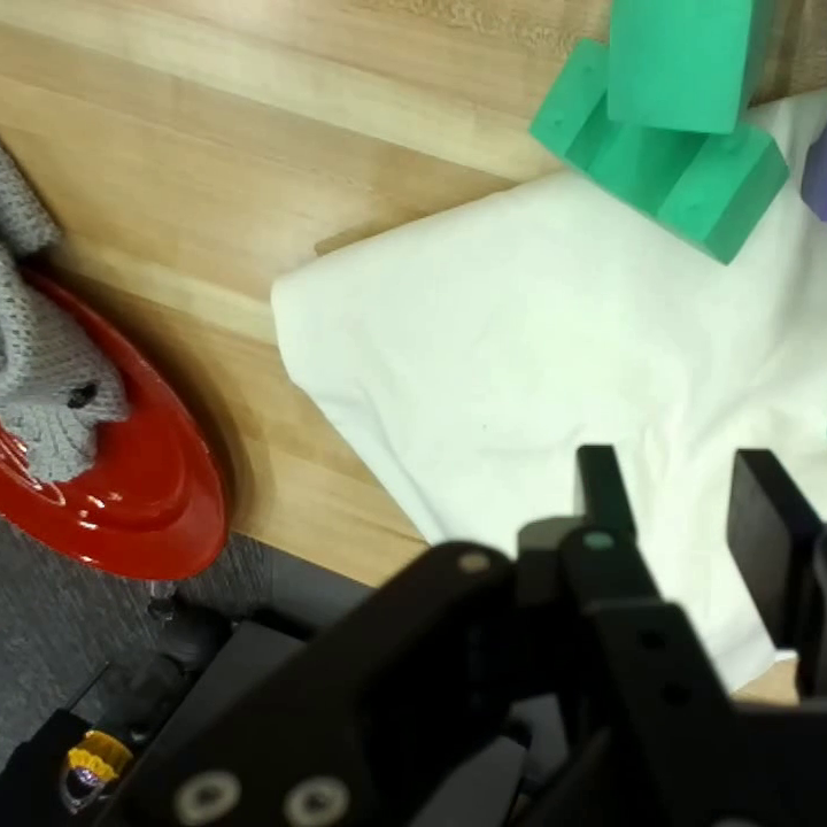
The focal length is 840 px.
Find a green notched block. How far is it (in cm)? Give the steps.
Position in the image: (697, 179)
Opposite edges: (557, 81), (764, 211)
Apparent span = √((764 − 557)² + (211 − 81)²) = 244 px
Real span ≈ 7.6 cm
Depth = focal length × real span ÷ apparent span = 840 × 7.6 ÷ 244 = 26.2 cm
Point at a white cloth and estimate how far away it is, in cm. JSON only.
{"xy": [519, 331], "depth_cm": 34.5}
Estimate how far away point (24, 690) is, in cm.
339.7
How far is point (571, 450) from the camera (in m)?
0.365
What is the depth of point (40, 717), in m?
3.503
